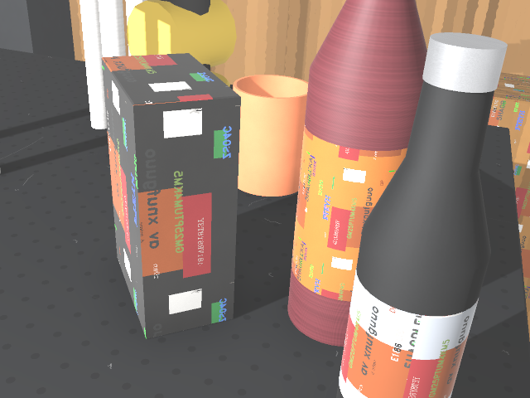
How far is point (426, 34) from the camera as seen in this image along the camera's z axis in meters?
3.182

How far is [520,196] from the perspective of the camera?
1446mm

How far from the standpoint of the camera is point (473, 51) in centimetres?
21.6

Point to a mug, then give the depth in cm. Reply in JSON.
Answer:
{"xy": [271, 133], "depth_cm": 56.8}

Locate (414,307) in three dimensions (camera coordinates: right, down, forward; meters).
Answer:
(0.067, 0.049, 0.256)

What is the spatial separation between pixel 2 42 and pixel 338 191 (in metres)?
1.782

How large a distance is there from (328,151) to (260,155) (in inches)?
9.49

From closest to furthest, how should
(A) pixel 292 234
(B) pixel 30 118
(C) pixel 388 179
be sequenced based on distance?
(C) pixel 388 179 → (A) pixel 292 234 → (B) pixel 30 118

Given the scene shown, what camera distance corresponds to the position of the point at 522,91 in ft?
4.670

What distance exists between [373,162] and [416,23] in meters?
0.082

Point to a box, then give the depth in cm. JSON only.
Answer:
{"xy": [173, 187], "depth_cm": 35.3}

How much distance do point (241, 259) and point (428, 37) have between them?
118.54 inches

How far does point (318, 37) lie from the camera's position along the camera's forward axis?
3.179 meters

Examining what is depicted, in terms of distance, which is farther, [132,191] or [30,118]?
[30,118]

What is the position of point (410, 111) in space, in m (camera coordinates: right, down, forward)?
(0.084, -0.050, 0.328)

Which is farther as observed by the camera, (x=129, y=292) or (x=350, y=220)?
(x=129, y=292)

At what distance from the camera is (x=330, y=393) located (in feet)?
1.195

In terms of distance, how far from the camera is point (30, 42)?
5.849ft

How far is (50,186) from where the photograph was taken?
59.5 cm
